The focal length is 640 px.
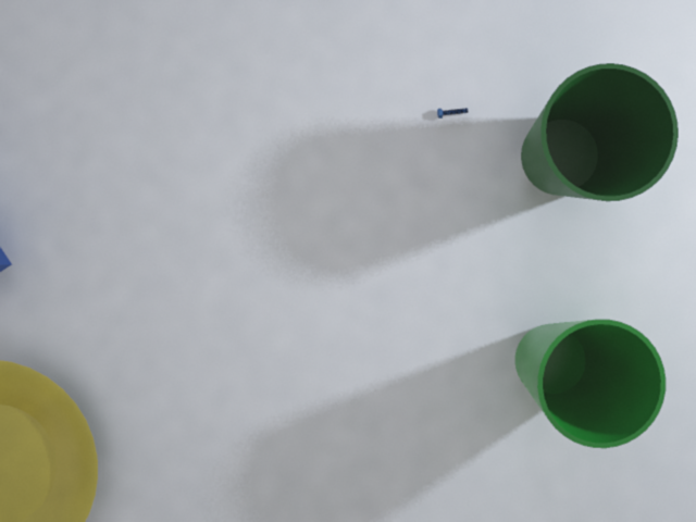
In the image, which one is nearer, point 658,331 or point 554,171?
point 554,171

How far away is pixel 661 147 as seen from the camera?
382mm

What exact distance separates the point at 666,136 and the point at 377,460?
0.281 m

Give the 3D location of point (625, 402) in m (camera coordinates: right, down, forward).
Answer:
(0.170, 0.087, 0.393)

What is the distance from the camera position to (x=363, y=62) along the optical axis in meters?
0.453

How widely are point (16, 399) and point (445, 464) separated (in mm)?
301

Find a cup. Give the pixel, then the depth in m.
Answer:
(601, 135), 0.441 m

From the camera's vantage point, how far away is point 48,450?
0.446 m

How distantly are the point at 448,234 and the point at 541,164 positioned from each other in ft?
0.287

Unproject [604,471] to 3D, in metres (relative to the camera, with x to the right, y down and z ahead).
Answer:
(0.181, 0.149, 0.455)

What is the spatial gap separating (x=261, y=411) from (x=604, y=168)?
0.291 m

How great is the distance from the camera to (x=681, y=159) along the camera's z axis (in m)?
0.456

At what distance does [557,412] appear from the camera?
0.407 m

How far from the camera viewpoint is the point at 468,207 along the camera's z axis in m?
0.454

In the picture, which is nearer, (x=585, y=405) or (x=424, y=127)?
(x=585, y=405)

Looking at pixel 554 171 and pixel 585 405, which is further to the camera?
pixel 585 405

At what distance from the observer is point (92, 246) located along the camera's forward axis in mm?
451

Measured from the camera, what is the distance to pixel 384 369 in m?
0.453
